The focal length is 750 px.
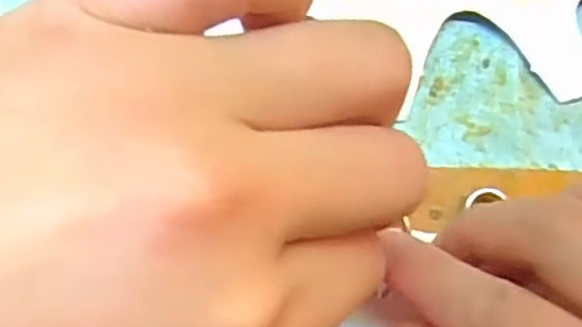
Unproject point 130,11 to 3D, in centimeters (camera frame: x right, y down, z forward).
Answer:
(-2.5, -2.4, 12.2)

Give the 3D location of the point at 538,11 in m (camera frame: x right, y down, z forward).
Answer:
(0.071, -0.044, 0.212)

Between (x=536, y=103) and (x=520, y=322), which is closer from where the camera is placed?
(x=520, y=322)

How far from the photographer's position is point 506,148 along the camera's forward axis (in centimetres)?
21.0

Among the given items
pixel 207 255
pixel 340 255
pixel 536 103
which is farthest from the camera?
pixel 536 103

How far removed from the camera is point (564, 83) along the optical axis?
0.699ft

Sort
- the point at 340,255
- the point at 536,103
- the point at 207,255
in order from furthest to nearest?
the point at 536,103, the point at 340,255, the point at 207,255

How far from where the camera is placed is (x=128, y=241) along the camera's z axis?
107 millimetres

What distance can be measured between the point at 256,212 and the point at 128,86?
0.090 ft

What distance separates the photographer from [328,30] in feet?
0.42

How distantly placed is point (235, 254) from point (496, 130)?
4.86 inches

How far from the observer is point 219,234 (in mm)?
108

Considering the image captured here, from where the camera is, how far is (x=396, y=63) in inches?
5.20

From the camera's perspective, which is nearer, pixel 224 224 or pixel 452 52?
pixel 224 224

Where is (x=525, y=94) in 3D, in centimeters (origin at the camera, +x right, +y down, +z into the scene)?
(6.8, -2.0, 21.3)

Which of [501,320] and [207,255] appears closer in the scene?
[207,255]

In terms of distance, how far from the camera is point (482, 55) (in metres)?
0.22

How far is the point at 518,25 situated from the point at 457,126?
0.113ft

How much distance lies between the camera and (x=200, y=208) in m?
0.11

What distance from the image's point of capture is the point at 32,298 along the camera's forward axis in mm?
110

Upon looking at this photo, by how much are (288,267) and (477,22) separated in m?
0.12

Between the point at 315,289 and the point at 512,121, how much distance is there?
4.29 inches

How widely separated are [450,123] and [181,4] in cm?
11.2
